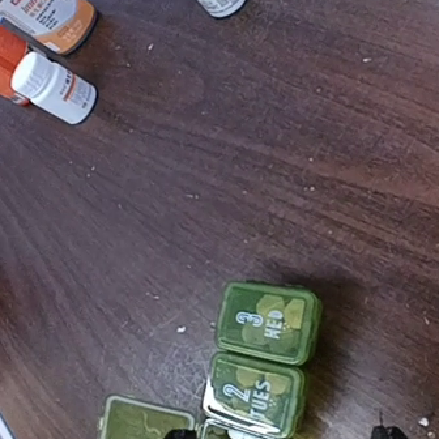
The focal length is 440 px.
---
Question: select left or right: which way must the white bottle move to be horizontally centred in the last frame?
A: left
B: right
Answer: B: right

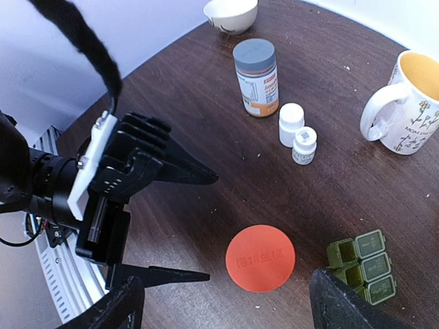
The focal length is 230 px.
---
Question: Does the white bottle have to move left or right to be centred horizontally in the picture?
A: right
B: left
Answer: B: left

